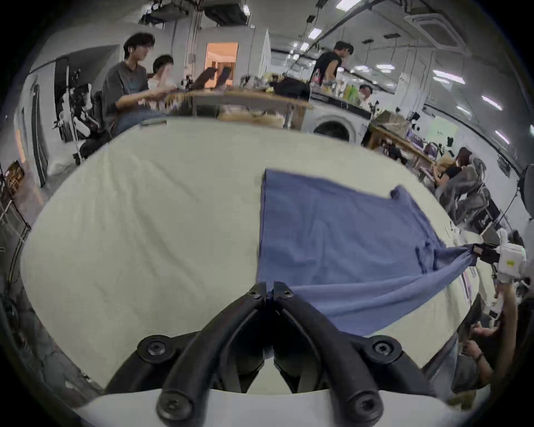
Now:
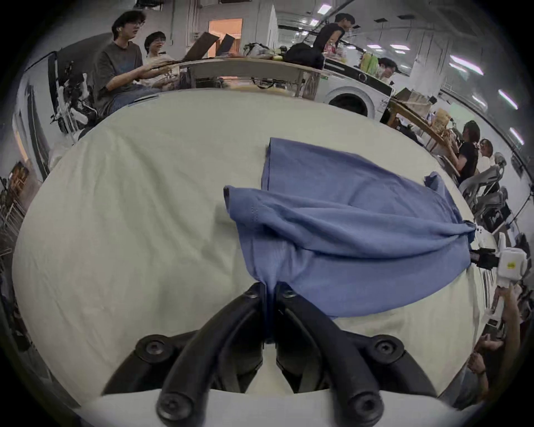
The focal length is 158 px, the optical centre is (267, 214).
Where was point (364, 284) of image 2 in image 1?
[327, 259]
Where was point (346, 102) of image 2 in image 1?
[329, 127]
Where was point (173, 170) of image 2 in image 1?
[199, 190]
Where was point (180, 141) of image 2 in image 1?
[199, 168]
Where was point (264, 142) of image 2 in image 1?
[259, 171]
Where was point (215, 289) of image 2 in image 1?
[236, 258]
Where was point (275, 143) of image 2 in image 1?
[270, 173]
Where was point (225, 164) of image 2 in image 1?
[235, 187]
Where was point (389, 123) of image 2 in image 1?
[370, 144]
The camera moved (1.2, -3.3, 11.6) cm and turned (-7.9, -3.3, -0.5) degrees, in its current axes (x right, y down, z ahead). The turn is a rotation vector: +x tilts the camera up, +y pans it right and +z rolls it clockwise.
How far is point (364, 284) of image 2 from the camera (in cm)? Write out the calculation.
Match in image 1: (327, 259)
Lens distortion: too large to triangulate
Estimated depth ≈ 14.0 cm
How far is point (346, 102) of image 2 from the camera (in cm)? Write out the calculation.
Match in image 1: (329, 127)
Lens distortion: too large to triangulate
Estimated depth ≈ 88.6 cm
